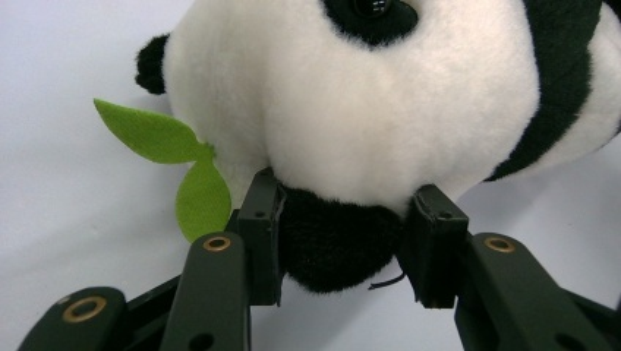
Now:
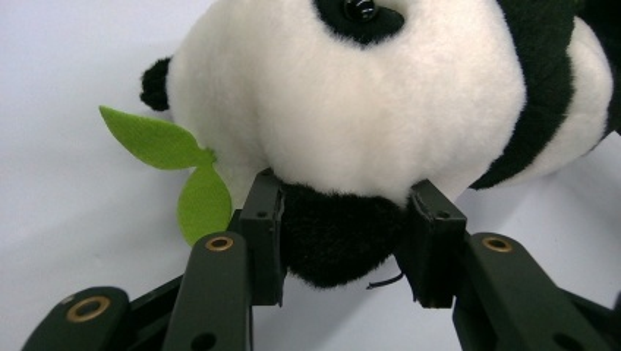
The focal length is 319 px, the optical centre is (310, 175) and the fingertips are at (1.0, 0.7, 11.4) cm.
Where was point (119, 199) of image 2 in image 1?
[116, 192]
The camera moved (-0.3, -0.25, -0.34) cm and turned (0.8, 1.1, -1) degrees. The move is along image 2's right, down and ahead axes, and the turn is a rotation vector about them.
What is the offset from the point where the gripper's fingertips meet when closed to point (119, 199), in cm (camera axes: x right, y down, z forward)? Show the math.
In image 1: (116, 192)
Lens distortion: small
Corrected for the turn = (116, 192) rotated by (-0.8, -1.1, 1) degrees = (107, 193)
Shift in x = 107 - 119 = -12 px
Pixels from centre = 107 - 310 = -203 px
Depth = (focal length * move right - pixels from centre * move ahead) / shift = (319 * (-0.3) - (-203) * (-0.34)) / (-12) = (-95.7 - 69.02) / (-12) = -164.72 / (-12) = 13.7 cm
Right of the camera = (x - centre x) * depth / focal length = (119 - 310) * 13.7 / 319 = -8.2 cm
Down from the camera = (y - centre y) * depth / focal length = (199 - 175) * 13.7 / 319 = 1.0 cm
From the fingertips = (right, down, depth) - fingertips = (-8.2, 1.0, 13.7) - (1.0, 0.7, 11.4) = (-9.2, 0.3, 2.3) cm
Between the fingers? no
